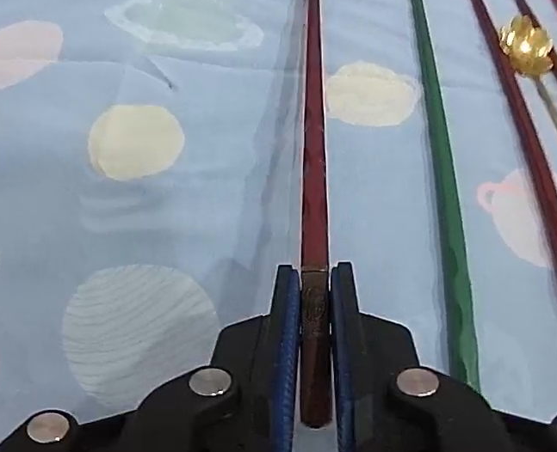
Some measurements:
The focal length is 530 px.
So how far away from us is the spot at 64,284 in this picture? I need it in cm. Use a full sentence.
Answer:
The distance between the lens and the spot at 64,284 is 15.7 cm.
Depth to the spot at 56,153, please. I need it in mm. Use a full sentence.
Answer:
Along the camera's viewing axis, the spot at 56,153 is 180 mm out.
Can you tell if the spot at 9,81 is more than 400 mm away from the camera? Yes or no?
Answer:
No.
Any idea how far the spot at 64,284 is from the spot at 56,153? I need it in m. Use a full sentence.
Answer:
A string stretched from the spot at 64,284 to the spot at 56,153 would measure 0.052 m.
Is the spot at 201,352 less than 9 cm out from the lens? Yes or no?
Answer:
No.
